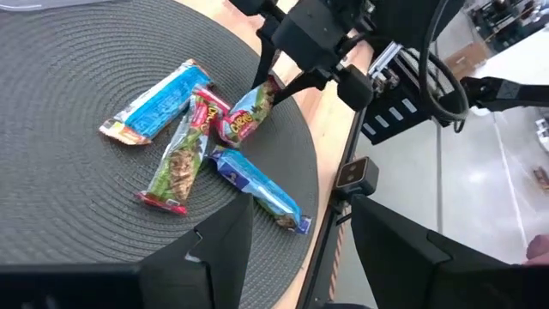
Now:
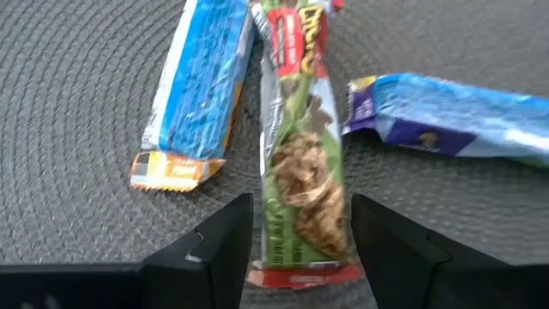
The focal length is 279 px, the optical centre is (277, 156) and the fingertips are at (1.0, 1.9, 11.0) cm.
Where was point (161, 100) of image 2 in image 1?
[137, 105]
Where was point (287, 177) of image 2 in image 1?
[175, 163]
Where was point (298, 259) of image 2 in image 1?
[164, 195]
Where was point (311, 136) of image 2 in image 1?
[191, 153]
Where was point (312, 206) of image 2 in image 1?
[180, 178]
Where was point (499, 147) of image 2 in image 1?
[254, 190]
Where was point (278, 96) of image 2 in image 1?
[185, 133]
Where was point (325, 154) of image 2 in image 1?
[194, 161]
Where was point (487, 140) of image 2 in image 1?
[252, 185]
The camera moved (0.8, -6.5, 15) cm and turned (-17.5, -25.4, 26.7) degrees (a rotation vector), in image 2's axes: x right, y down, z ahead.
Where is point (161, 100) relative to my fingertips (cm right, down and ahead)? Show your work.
Same point in image 1: (137, 105)
Lens distortion: small
Without the rotation = (137, 105) rotated by (17.5, 25.4, -26.7) degrees = (237, 64)
Parallax in x = 237 - 161 = 76 px
Pixels from centre = 237 - 277 = -40 px
Depth = (focal length * move right - pixels from centre * move ahead) / parallax = (279 * 0.8 - (-40) * 15) / 76 = (223.2 - (-600)) / 76 = 823.2 / 76 = 10.8 cm
Right of the camera = (x - centre x) * depth / focal length = (161 - 277) * 10.8 / 279 = -4.5 cm
Down from the camera = (y - centre y) * depth / focal length = (100 - 156) * 10.8 / 279 = -2.2 cm
Offset = (right, down, depth) - fingertips = (-4.5, -2.2, 10.8) - (1.0, 1.9, 11.0) = (-5.5, -4.1, -0.2) cm
Between the fingers? no
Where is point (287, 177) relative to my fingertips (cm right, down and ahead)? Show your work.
Same point in image 1: (175, 163)
Lens distortion: small
Without the rotation = (175, 163) rotated by (17.5, 25.4, -26.7) degrees = (293, 96)
Parallax in y = 96 - 177 = -81 px
Pixels from centre = 96 - 156 = -60 px
Depth = (focal length * move down - pixels from centre * move ahead) / parallax = (279 * (-6.5) - (-60) * 15) / (-81) = (-1813.5 - (-900)) / (-81) = -913.5 / (-81) = 11.3 cm
Right of the camera = (x - centre x) * depth / focal length = (287 - 277) * 11.3 / 279 = 0.4 cm
Down from the camera = (y - centre y) * depth / focal length = (177 - 156) * 11.3 / 279 = 0.9 cm
Offset = (right, down, depth) - fingertips = (0.4, 0.9, 11.3) - (1.0, 1.9, 11.0) = (-0.6, -1.0, 0.3) cm
Between the fingers? maybe
